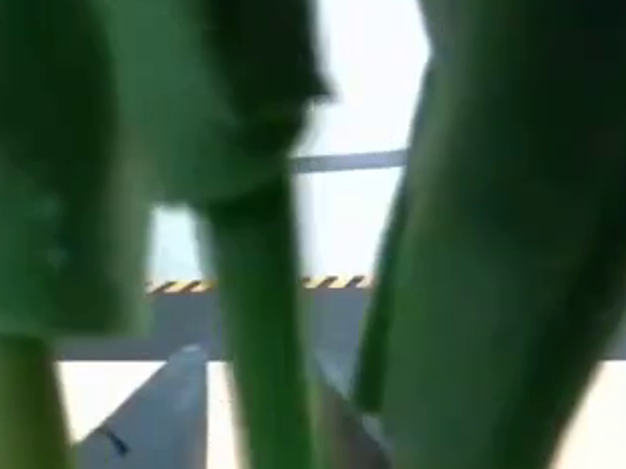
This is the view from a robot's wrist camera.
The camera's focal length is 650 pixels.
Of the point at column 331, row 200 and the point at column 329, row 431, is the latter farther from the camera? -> No.
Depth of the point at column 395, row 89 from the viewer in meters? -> 2.33 metres.
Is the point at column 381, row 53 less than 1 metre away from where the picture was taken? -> No.
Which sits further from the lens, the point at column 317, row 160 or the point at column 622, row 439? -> The point at column 317, row 160.
